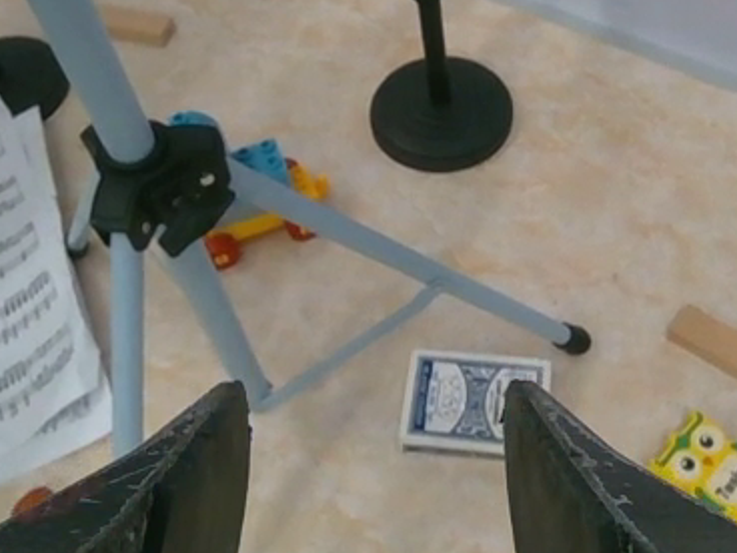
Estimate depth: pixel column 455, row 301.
Approximately 0.60m.
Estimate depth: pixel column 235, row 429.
Approximately 0.13m.
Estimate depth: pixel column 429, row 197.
Approximately 0.65m.
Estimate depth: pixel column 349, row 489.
Approximately 0.54m.
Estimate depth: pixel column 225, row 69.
Approximately 0.74m.
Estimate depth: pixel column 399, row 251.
Approximately 0.44m.
